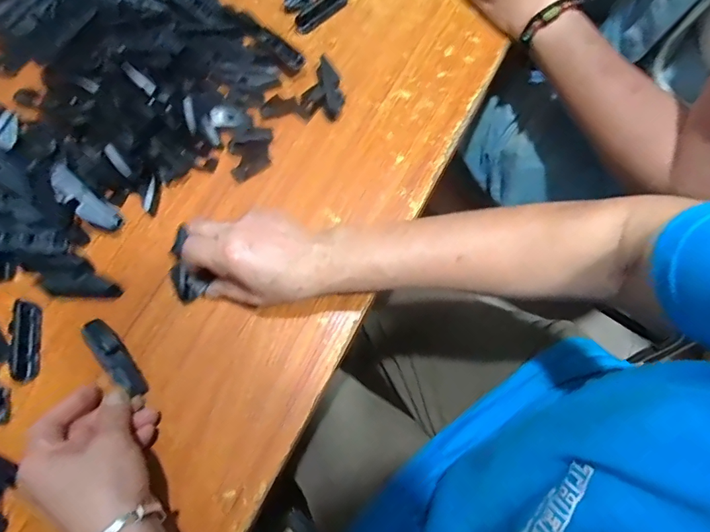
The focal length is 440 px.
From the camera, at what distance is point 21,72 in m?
0.49

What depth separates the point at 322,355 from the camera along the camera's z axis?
38.7 centimetres

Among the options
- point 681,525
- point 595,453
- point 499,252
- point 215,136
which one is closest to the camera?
point 681,525

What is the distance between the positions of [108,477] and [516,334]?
1.325 feet

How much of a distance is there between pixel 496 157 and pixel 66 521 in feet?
1.84

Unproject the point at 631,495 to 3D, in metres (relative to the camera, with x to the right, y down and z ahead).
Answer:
(0.136, 0.113, 0.215)

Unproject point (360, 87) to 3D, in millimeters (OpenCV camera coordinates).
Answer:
(6, -192, 468)

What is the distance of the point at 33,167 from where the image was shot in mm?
411

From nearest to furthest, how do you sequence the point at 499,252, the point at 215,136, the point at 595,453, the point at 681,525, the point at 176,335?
1. the point at 681,525
2. the point at 595,453
3. the point at 499,252
4. the point at 176,335
5. the point at 215,136

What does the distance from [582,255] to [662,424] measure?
11.6cm

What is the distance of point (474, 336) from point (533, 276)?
8.33 inches

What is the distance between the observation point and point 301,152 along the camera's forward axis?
0.44 m

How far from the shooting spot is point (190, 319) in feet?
1.31

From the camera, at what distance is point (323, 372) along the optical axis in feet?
1.25

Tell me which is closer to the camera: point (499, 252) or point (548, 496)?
point (548, 496)

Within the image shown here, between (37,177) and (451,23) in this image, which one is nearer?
(37,177)

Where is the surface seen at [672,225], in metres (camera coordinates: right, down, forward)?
(0.185, -0.024, 0.254)

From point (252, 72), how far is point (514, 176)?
1.086 feet

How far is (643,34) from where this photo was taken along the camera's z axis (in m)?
0.42

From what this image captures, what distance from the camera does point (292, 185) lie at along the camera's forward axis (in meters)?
0.43

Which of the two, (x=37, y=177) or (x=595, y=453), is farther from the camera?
(x=37, y=177)

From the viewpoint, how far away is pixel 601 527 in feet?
0.73

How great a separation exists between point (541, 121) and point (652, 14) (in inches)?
5.87
